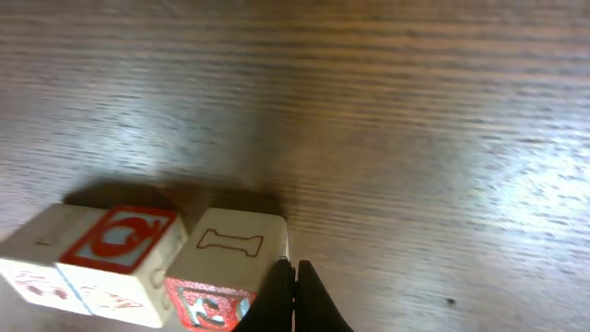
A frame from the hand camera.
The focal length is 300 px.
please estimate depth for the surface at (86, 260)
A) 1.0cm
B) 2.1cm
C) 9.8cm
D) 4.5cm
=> C
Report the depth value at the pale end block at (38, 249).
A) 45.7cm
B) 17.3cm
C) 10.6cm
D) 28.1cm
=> C
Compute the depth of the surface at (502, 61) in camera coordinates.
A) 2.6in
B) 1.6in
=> A
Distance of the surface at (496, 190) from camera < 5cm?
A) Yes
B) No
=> B
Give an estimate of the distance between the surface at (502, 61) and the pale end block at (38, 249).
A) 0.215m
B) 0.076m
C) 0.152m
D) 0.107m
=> C
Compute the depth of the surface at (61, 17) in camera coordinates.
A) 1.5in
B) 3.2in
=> B
